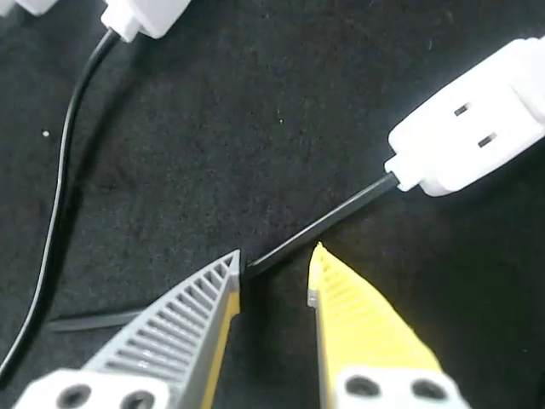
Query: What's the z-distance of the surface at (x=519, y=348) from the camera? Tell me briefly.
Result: I'd say 13.2cm.
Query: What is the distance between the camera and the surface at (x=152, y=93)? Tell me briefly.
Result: It's roughly 14.5cm from the lens.
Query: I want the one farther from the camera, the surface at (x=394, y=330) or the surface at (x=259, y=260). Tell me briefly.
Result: The more distant is the surface at (x=259, y=260).
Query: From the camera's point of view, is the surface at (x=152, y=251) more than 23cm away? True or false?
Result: false
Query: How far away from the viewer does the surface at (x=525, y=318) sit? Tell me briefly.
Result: Looks like 13.3cm.
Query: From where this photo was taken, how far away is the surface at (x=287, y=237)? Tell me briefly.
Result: The surface at (x=287, y=237) sits about 13.8cm away.
